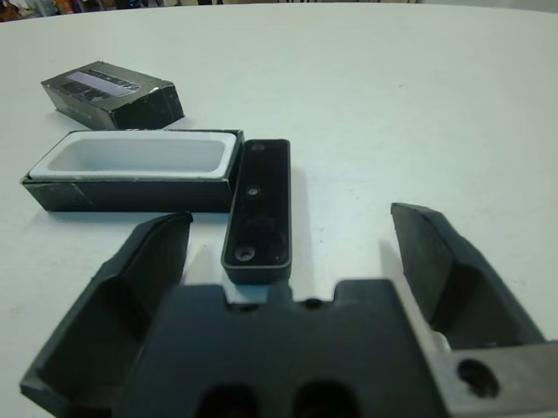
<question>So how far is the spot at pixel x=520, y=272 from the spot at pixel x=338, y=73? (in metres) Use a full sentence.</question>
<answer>A straight line from the spot at pixel x=520, y=272 to the spot at pixel x=338, y=73 would be 0.236 metres long.</answer>
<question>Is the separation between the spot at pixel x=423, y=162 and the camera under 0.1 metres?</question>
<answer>No</answer>
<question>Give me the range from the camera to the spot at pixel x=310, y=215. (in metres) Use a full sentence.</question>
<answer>From the viewpoint of this photo, the spot at pixel x=310, y=215 is 0.138 metres away.</answer>
